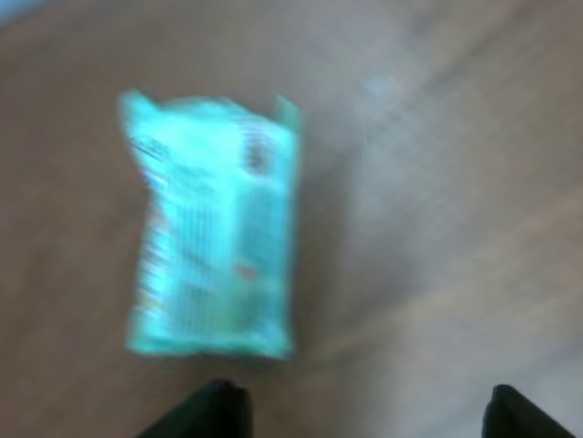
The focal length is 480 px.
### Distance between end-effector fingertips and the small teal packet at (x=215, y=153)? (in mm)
183 millimetres

